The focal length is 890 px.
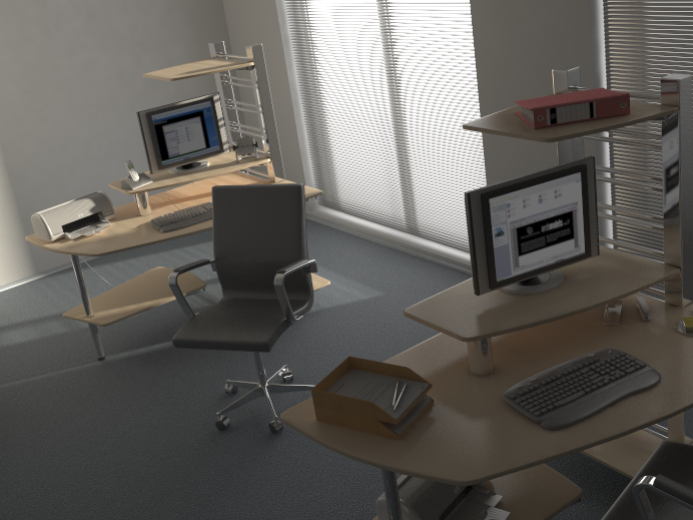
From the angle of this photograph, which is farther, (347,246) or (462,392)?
(347,246)

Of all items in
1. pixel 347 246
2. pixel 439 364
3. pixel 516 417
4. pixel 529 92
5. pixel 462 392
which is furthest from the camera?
pixel 347 246

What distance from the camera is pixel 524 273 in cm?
312

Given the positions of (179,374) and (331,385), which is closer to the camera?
(331,385)

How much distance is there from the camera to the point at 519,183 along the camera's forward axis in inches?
118

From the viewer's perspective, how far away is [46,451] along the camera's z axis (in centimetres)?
432

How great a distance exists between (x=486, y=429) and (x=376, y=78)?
3.71 m

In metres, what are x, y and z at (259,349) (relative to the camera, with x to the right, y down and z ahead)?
(-0.38, 0.39, 3.90)

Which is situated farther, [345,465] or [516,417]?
[345,465]

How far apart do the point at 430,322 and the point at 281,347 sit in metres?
2.06

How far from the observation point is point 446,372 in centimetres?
303

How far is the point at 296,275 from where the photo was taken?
427cm

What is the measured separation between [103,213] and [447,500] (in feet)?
9.66

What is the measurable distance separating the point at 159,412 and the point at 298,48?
3021mm

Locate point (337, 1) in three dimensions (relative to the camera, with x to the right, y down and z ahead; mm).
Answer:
(-58, -1769, 6018)

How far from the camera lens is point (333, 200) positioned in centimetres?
671

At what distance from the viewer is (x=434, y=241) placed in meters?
5.97

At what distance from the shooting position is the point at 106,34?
645 cm

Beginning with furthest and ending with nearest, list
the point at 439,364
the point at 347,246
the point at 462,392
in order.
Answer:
the point at 347,246, the point at 439,364, the point at 462,392

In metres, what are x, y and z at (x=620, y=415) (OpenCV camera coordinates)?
(0.81, 0.46, 2.66)

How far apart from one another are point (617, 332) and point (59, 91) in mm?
4652

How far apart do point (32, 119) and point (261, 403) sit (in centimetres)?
310

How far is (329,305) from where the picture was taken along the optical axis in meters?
5.40
